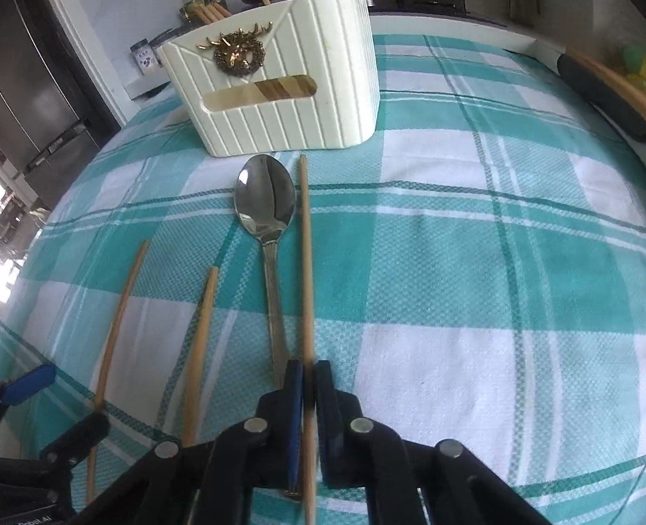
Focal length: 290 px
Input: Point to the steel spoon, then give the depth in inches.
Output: (265, 198), 6.9 inches
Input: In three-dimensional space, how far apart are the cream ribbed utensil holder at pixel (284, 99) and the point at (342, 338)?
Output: Close to 6.8 inches.
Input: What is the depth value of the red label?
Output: No red label in view, so I can't say.
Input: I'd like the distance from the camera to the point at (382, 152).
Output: The depth is 8.2 inches.
